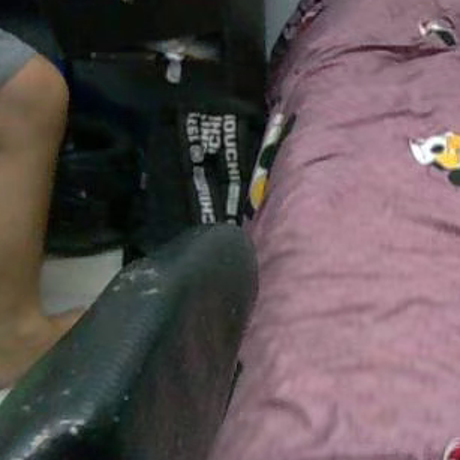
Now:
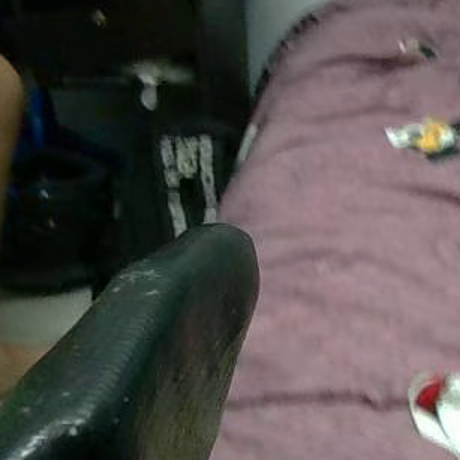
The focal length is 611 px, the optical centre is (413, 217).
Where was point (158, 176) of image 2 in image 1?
[183, 150]
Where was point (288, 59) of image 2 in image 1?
[310, 37]
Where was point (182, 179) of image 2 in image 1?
[205, 154]
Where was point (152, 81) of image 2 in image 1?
[176, 57]
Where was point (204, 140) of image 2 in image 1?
[228, 118]
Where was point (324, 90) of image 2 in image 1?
[349, 87]
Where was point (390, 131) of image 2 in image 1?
[415, 145]
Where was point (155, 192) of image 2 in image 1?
[180, 166]
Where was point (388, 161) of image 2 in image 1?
[413, 182]
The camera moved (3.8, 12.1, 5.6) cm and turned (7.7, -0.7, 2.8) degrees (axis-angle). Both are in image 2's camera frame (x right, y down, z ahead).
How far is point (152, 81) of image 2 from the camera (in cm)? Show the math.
Match in image 1: (176, 57)
Lens distortion: small
With the camera's turn undone = (176, 57) rotated by (-7.7, 0.7, -2.8) degrees = (185, 154)
Parallax in y = 154 - 81 = 73 px
Pixels from centre = 154 - 217 = -63 px
Depth = (focal length * move down - pixels from centre * move ahead) / parallax = (611 * 12.1 - (-63) * 5.6) / 73 = (7393.1 - (-352.8)) / 73 = 7745.9 / 73 = 106.1 cm
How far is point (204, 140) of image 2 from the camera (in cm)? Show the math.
Match in image 1: (228, 118)
Lens distortion: small
With the camera's turn undone = (228, 118) rotated by (-7.7, 0.7, -2.8) degrees = (236, 210)
Parallax in y = 210 - 140 = 70 px
Pixels from centre = 210 - 217 = -7 px
Depth = (focal length * move down - pixels from centre * move ahead) / parallax = (611 * 12.1 - (-7) * 5.6) / 70 = (7393.1 - (-39.2)) / 70 = 7432.3 / 70 = 106.2 cm
